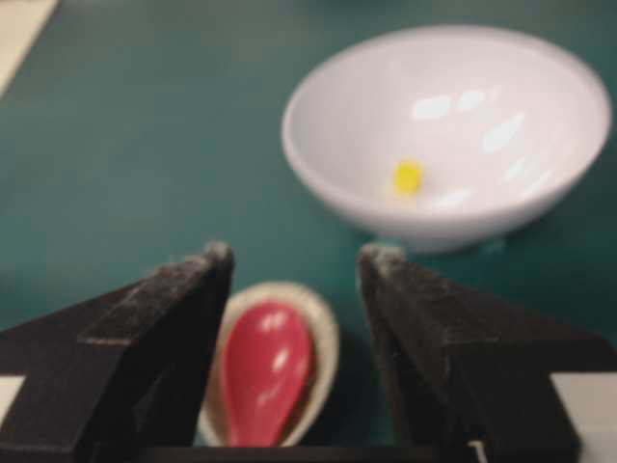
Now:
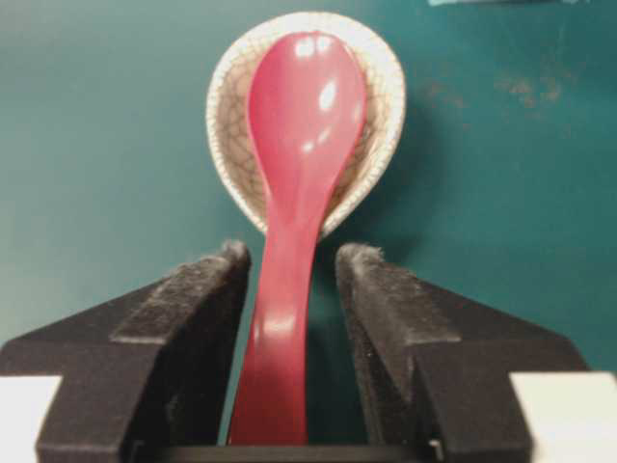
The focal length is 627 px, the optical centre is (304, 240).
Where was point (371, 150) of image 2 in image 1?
[312, 395]
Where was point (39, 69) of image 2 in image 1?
hidden
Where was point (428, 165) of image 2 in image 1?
[366, 396]
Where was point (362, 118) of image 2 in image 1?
[307, 369]
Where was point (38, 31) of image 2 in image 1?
[88, 289]
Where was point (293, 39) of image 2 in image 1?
[261, 305]
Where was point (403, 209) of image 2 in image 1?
[344, 435]
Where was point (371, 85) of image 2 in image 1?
[317, 339]
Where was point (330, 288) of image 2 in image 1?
out of view
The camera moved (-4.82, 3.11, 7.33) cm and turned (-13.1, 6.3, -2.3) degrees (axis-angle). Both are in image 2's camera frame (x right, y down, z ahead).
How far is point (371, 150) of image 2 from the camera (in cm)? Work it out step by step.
Match in image 1: (312, 395)
Lens distortion: small
Corrected for the turn = (312, 395) rotated by (13.1, -6.3, 2.3) degrees = (240, 248)
Shift in x = 240 − 371 = -131 px
Pixels from centre = 240 − 304 = -64 px
Depth = (focal length × move right − pixels from centre × move ahead) ÷ shift = (627 × (-4.82) − (-64) × 7.33) ÷ (-131) = (-3022.14 − (-469.12)) ÷ (-131) = -2553.02 ÷ (-131) = 19.5 cm
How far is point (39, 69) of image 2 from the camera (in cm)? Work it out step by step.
Match in image 1: hidden, so can't triangulate
Estimated depth ≈ 25.1 cm
